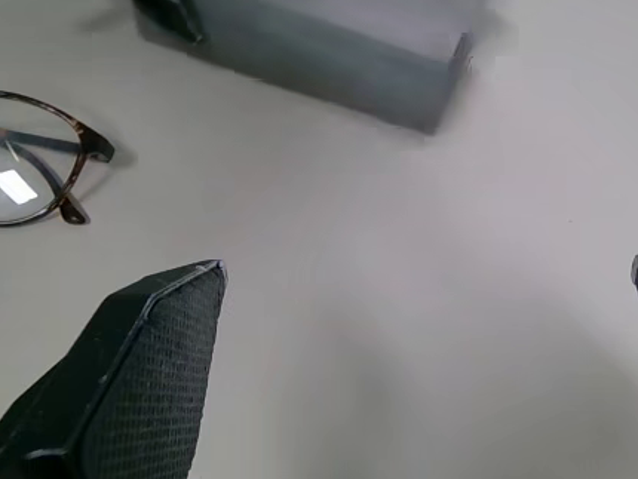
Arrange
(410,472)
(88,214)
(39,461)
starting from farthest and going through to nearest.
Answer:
(88,214), (410,472), (39,461)

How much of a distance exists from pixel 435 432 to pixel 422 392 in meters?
0.01

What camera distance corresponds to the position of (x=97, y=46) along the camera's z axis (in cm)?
27.5

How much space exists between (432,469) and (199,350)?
0.10m

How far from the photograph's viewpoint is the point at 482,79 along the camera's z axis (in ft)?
0.93

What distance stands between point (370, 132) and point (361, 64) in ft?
0.14

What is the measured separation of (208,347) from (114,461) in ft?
0.10

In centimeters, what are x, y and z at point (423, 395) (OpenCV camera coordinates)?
(3.1, 4.6, 17.2)

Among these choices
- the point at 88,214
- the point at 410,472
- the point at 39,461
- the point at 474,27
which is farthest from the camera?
the point at 474,27

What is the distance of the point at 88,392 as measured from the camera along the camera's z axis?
62 millimetres

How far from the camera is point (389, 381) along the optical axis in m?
0.17

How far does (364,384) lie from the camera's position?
174 millimetres

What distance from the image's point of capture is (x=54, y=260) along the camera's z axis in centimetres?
19.9

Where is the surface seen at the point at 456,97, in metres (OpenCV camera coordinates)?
(0.064, -0.067, 0.270)

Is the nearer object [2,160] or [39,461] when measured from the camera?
[39,461]

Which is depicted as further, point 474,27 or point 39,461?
point 474,27

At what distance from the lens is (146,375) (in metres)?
0.07

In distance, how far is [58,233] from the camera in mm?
207

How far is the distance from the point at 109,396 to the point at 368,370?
0.402ft

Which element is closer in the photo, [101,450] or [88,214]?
[101,450]

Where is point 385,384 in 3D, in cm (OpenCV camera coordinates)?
(2.0, 4.4, 17.4)

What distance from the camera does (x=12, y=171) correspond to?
22.4 centimetres
